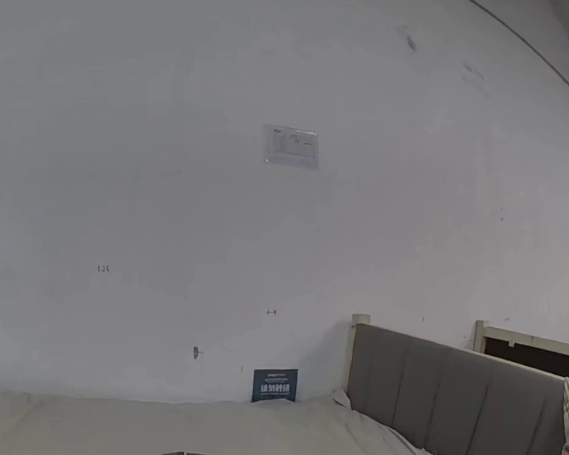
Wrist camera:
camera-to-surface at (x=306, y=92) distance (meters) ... 1.43
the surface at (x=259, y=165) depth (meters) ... 1.29
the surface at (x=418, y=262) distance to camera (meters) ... 1.50
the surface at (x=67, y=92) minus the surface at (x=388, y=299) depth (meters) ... -0.34
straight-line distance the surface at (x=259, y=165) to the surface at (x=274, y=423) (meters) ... 0.91
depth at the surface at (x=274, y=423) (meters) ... 0.92
